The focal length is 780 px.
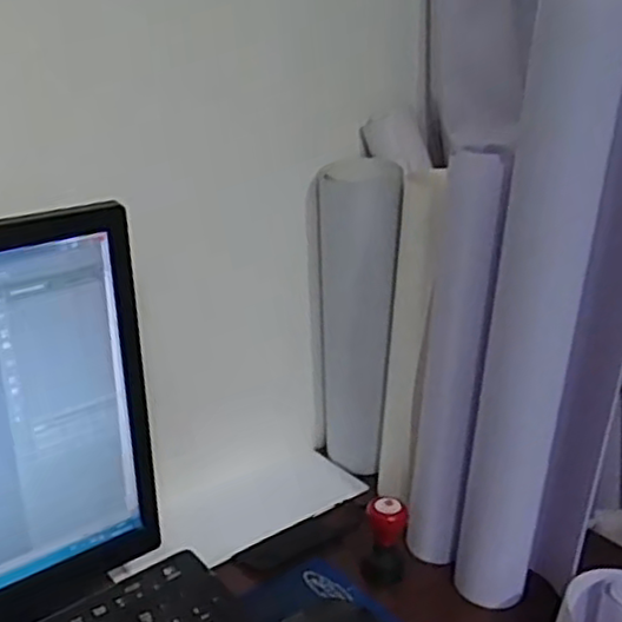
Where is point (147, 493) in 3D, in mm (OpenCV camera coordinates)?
(-126, 140, 592)

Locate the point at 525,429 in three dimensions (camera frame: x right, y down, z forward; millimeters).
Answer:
(175, 97, 640)

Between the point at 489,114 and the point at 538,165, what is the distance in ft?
0.818

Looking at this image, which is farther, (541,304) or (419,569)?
(419,569)

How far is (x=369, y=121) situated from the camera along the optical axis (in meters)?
0.783

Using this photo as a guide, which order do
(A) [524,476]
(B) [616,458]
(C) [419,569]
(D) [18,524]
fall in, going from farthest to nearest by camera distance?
1. (B) [616,458]
2. (C) [419,569]
3. (A) [524,476]
4. (D) [18,524]

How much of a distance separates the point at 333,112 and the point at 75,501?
44.9 cm

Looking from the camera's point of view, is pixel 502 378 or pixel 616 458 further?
pixel 616 458

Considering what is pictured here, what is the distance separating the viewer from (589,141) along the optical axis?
544 millimetres

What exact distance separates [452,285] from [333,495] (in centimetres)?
32.7

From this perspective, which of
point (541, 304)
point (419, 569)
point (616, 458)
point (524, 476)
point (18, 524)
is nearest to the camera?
point (18, 524)

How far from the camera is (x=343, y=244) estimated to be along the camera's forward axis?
0.756 meters

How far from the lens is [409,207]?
71.7cm

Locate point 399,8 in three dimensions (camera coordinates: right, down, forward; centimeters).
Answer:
(8.4, -28.5, 76.6)

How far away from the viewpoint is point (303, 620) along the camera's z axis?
62.6cm

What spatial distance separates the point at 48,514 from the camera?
540 millimetres

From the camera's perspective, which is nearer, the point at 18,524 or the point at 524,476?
the point at 18,524

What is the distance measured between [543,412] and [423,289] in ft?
0.514

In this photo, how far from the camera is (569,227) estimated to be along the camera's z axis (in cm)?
56.6

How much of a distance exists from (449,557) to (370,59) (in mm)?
478

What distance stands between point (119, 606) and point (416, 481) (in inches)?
11.57

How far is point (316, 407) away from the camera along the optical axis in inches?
34.42

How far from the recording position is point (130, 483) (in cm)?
58.2
